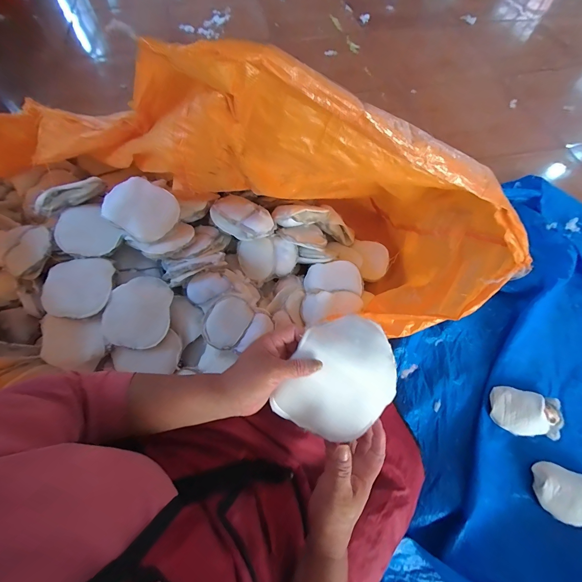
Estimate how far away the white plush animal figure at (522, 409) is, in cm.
80.5
